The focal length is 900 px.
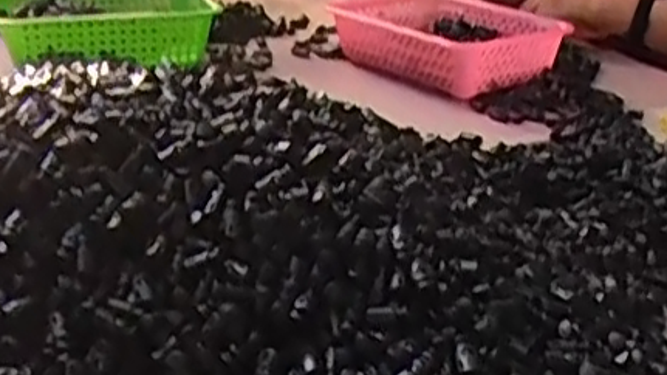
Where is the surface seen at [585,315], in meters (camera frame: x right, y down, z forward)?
(0.171, 0.087, 0.603)

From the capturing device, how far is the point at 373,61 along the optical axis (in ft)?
4.020

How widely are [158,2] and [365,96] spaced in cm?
36.2

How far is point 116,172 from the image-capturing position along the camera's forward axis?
629mm

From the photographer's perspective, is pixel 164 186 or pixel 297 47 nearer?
pixel 164 186

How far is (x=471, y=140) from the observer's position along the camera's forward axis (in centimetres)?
93.2

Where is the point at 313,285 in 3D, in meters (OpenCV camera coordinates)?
(-0.012, 0.061, 0.566)

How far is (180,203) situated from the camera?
612 mm

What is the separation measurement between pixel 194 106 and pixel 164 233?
132 millimetres

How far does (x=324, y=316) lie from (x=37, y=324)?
179 millimetres

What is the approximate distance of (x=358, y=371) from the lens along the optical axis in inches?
20.71

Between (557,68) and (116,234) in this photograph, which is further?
(557,68)

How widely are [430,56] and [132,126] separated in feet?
1.755

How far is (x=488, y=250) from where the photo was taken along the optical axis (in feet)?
1.992

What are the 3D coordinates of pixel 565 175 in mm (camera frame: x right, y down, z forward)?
(234, -12, 898)

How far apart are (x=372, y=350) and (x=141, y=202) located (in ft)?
0.632

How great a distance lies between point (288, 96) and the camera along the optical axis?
763 millimetres

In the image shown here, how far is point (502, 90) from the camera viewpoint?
1.121 m

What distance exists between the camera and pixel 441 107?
3.629ft

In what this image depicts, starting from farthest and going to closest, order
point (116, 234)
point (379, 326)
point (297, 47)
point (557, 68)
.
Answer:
1. point (297, 47)
2. point (557, 68)
3. point (116, 234)
4. point (379, 326)

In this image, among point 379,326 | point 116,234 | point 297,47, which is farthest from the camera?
point 297,47

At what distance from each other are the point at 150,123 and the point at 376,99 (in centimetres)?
53.6

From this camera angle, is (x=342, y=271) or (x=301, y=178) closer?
(x=342, y=271)
